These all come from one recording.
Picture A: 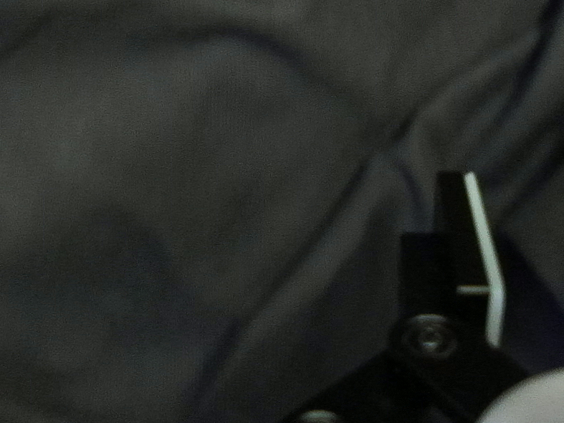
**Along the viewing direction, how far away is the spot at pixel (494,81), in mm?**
181

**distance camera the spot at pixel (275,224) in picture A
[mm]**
179

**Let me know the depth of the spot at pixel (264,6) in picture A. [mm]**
161

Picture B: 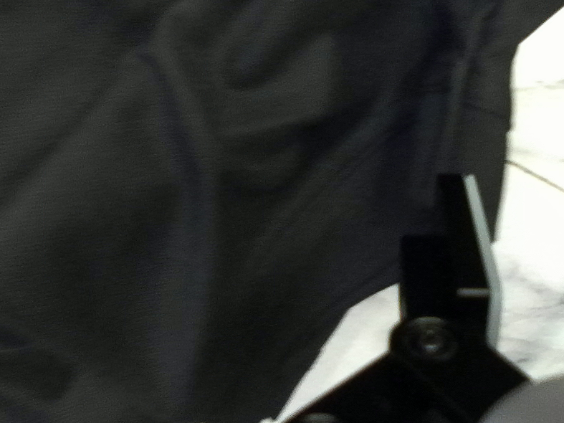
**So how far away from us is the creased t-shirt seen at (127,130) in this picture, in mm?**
188

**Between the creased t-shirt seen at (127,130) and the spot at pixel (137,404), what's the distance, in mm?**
82

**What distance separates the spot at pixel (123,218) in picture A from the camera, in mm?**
173

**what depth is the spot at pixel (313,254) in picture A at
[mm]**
182

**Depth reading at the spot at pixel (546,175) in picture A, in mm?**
197

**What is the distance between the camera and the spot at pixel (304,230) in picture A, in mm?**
181

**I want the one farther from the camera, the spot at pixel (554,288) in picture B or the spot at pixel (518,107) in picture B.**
spot at pixel (554,288) in picture B

